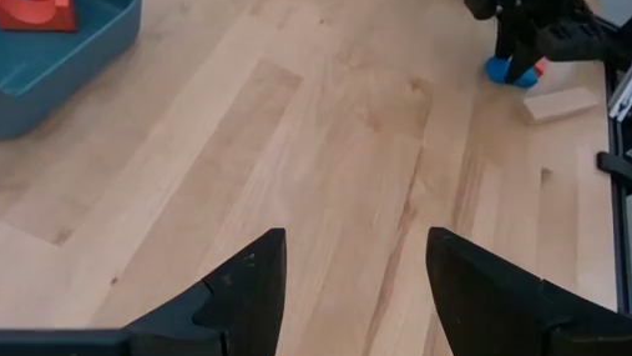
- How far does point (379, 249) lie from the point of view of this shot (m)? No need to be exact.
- About 0.35 metres.
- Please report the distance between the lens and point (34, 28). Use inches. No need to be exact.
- About 14 inches.
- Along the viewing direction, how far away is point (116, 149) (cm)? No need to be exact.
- About 33 centimetres.
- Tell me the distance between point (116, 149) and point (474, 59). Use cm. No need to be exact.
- About 43 centimetres.
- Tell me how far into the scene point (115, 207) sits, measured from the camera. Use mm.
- About 311 millimetres.
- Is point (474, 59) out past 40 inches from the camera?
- No.
